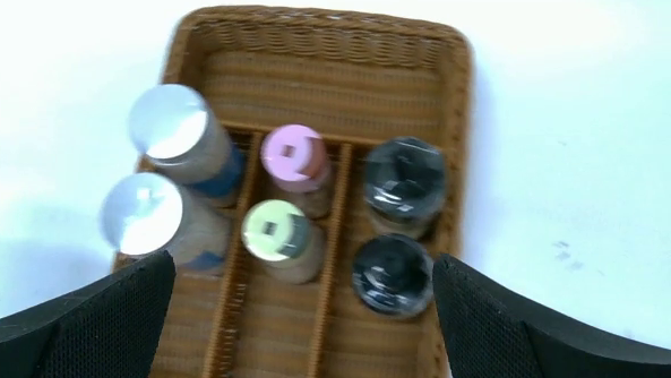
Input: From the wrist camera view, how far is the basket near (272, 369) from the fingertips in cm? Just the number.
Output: 29.2
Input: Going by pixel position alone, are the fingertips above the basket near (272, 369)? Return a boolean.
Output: true
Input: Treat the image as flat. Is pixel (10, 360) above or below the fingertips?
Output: below
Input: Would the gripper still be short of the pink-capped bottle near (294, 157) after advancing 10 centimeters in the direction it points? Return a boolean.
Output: true
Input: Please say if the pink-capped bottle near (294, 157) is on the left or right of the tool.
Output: left
